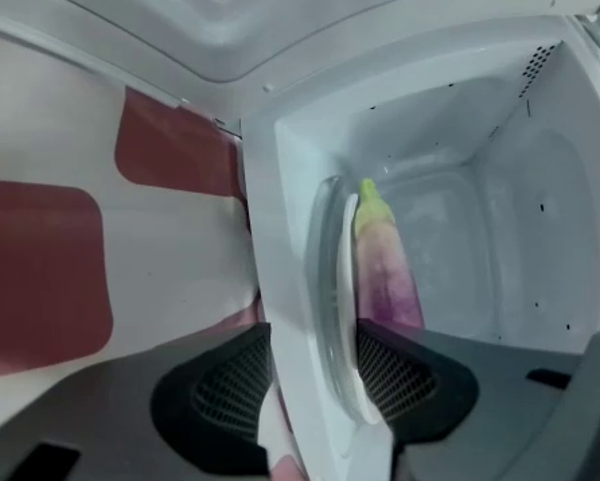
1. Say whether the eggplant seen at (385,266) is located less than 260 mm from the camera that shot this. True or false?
true
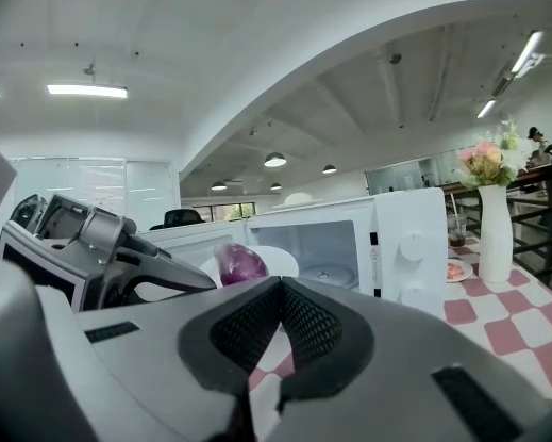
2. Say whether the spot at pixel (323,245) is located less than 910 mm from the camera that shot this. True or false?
true
